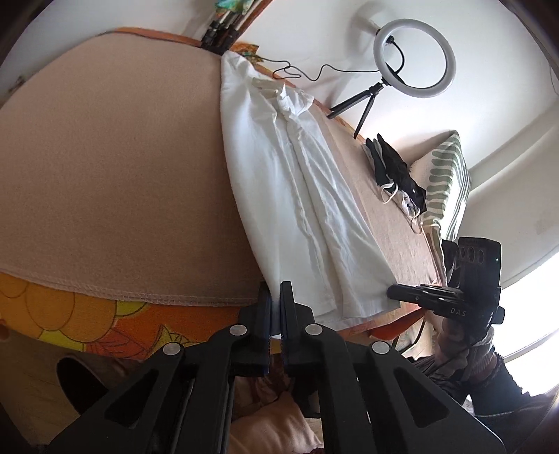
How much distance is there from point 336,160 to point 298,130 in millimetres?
118

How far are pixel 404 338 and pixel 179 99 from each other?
4.638 ft

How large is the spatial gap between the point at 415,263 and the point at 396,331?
44.8 centimetres

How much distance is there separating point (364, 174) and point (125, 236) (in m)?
0.489

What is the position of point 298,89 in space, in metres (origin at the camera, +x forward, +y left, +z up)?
(0.554, -0.071, 0.439)

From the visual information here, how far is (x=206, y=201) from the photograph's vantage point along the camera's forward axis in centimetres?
17.4

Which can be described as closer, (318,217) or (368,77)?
(318,217)

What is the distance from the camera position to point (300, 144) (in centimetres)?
28.8

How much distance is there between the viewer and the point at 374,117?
663 mm

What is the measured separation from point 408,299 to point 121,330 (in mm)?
285

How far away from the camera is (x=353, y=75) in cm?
50.6

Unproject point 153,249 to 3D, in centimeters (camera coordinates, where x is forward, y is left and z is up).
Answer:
(13.0, 8.3, -1.2)

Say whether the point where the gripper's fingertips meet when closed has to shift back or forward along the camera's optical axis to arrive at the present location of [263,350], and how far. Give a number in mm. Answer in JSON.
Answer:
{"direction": "back", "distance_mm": 59}

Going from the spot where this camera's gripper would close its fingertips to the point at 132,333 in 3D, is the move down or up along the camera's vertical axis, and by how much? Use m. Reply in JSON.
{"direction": "down", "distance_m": 0.027}

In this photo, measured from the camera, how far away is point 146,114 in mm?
174

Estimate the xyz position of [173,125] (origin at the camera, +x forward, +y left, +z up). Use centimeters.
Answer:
(18.8, 10.8, 11.2)

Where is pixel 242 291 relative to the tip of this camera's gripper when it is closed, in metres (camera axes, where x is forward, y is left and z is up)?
(0.027, 0.025, -0.010)

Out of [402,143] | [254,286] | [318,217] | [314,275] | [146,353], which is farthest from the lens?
[402,143]

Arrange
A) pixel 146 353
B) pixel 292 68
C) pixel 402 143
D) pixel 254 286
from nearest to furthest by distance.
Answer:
1. pixel 146 353
2. pixel 254 286
3. pixel 292 68
4. pixel 402 143

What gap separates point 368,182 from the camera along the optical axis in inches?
18.10

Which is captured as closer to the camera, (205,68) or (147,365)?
(147,365)

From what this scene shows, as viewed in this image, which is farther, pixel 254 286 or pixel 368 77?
pixel 368 77

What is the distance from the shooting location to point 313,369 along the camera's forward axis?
67mm

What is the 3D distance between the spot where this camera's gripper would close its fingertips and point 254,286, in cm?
4.0

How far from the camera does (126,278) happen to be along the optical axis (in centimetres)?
10.9

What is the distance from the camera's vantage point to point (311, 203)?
248 millimetres

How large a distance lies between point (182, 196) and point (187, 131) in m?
0.087
